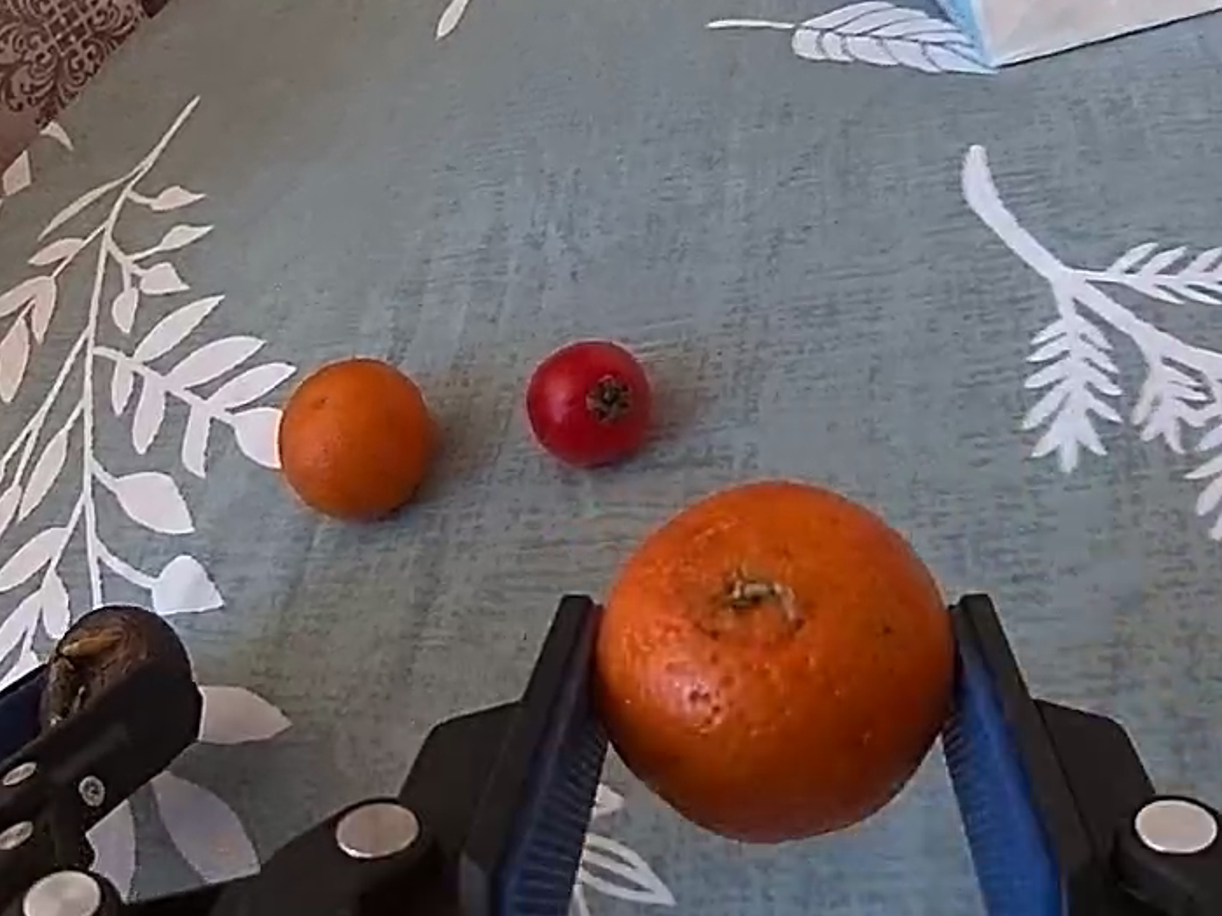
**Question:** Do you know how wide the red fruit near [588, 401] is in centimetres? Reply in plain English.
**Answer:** The red fruit near [588, 401]: about 2.8 centimetres.

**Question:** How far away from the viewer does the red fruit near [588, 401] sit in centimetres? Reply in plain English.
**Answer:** The camera is 23.1 centimetres from the red fruit near [588, 401].

